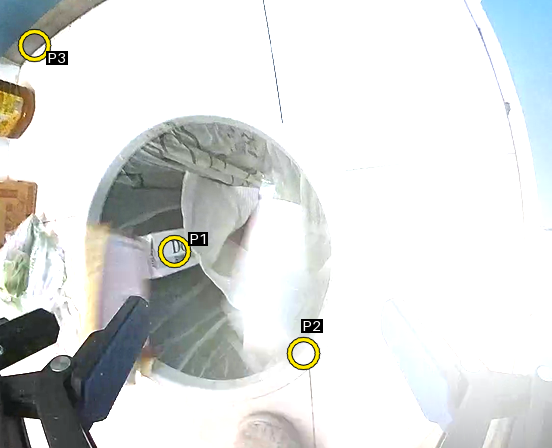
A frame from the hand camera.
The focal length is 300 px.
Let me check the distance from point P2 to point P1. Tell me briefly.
Approximately 0.177 m.
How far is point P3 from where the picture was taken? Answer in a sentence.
The camera is 0.616 m from point P3.
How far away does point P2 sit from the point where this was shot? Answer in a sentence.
The depth is 0.214 m.
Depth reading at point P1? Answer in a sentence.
Its depth is about 0.315 m.
